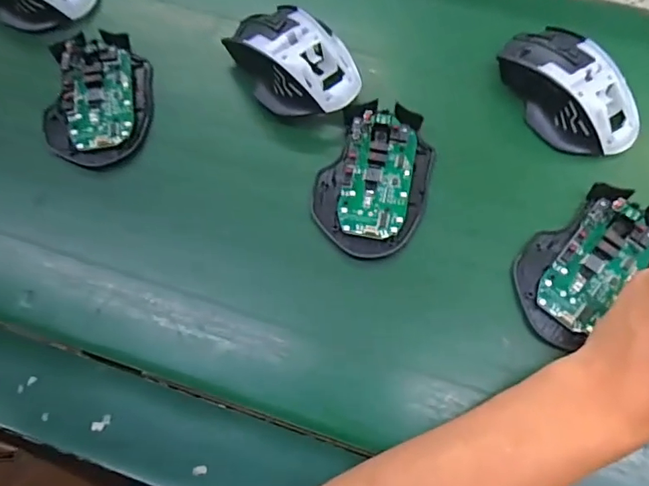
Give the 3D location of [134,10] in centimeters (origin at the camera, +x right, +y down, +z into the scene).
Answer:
(-15.5, -19.1, 41.6)

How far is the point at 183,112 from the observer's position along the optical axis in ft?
1.250

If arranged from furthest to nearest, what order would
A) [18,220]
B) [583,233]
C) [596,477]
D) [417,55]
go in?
[417,55]
[18,220]
[583,233]
[596,477]

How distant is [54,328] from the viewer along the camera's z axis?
0.312m

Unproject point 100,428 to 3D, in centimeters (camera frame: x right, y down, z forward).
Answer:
(-12.5, 10.3, 28.4)

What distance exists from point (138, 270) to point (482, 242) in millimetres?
223

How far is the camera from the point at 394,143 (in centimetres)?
34.8

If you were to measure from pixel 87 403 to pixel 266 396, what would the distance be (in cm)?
10.0

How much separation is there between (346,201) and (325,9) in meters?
0.184

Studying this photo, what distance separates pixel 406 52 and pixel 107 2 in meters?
0.254

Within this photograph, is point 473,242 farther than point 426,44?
No

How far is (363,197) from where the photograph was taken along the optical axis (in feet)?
1.090

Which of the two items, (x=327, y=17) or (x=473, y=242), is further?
(x=327, y=17)

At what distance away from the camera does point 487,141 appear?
0.363 m

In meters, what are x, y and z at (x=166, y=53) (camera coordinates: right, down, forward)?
(-0.124, -0.149, 0.398)

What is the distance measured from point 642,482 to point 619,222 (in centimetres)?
16.0

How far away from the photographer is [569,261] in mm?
306

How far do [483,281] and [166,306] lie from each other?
7.85 inches

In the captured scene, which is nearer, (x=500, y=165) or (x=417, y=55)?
(x=500, y=165)

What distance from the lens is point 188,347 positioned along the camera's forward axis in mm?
302

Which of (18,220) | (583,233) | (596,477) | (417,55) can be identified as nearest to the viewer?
(596,477)

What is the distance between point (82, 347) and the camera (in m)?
0.308

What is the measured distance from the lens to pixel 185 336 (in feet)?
0.993
